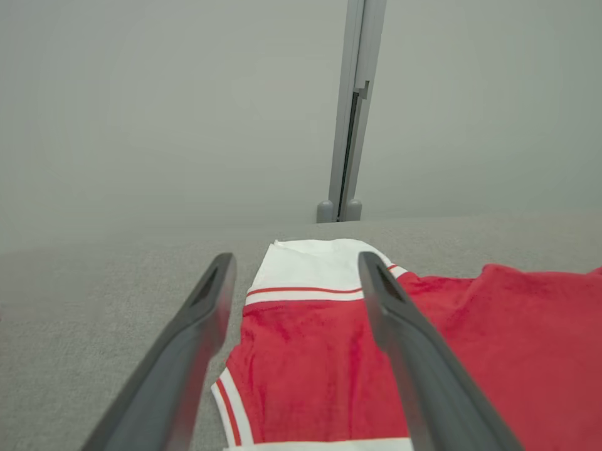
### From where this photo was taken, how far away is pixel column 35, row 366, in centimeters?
21.9

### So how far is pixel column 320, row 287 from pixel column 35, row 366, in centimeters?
22.7

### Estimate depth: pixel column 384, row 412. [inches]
7.5

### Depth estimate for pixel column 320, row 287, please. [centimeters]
27.0

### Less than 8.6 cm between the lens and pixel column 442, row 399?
Yes

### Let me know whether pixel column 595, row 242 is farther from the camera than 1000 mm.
No

